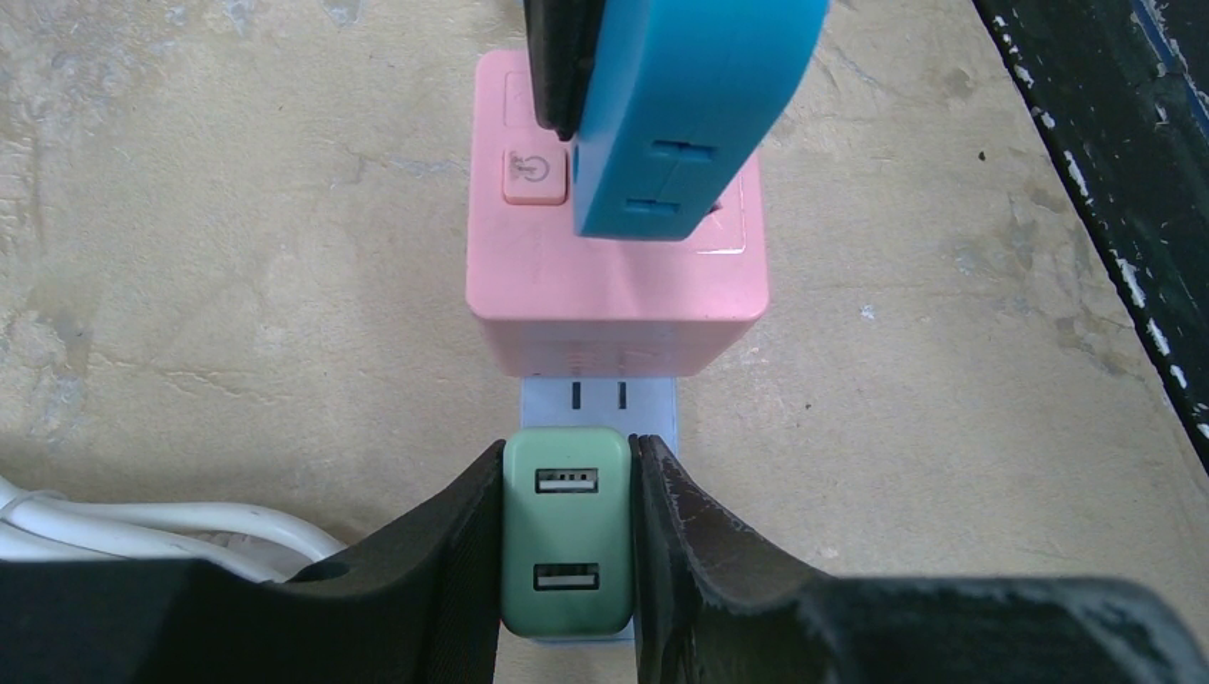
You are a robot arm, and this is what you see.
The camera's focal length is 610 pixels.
What does the green USB charger plug at x=568, y=563 measure lengthwise in cm?
3.9
Calculate the distance from the green USB charger plug at x=568, y=563 to the pink socket block at x=593, y=307. (Unit: cm)
4.9
1 cm: is the green USB charger plug at x=568, y=563 wider than that? True or false?
True.
